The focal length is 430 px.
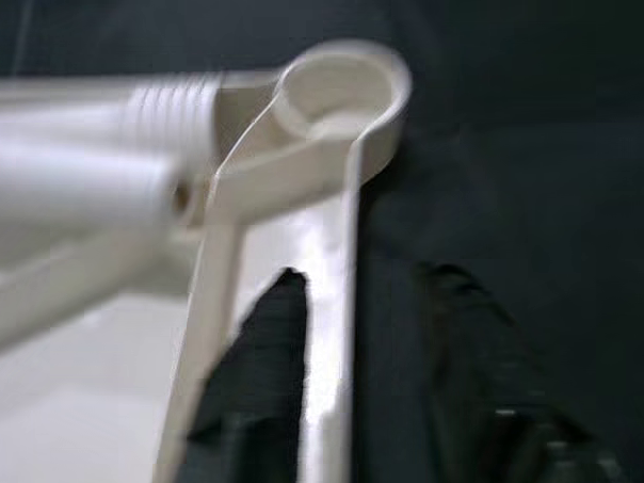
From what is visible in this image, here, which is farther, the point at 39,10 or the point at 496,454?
the point at 39,10

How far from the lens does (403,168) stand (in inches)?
6.62

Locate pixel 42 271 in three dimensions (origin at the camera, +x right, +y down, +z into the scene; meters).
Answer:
(-0.094, 0.010, 0.145)

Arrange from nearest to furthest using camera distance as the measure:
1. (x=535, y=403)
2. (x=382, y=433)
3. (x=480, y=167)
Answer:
(x=535, y=403)
(x=382, y=433)
(x=480, y=167)

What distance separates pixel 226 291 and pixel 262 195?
40 mm

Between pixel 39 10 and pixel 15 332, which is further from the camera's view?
pixel 39 10

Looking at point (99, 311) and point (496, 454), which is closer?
point (496, 454)

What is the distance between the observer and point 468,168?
166 millimetres

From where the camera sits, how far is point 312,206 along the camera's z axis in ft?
0.555

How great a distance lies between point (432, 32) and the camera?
205mm

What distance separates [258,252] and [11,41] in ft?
0.663

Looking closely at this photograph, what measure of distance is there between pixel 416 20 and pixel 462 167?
91 mm

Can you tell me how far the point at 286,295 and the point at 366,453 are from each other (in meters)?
0.057

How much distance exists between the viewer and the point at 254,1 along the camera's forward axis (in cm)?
22.9

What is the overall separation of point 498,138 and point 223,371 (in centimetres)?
14.9

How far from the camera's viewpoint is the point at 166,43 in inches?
8.72

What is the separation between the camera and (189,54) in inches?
8.46

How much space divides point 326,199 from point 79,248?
90mm

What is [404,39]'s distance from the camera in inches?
8.00

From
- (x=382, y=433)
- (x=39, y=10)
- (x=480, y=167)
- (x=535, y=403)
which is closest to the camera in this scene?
(x=535, y=403)

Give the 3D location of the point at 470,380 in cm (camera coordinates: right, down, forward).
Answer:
(2.4, 2.2, 6.8)

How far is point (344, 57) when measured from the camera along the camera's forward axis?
17.2 cm

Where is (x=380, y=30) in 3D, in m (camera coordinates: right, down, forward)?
(0.028, -0.103, 0.208)
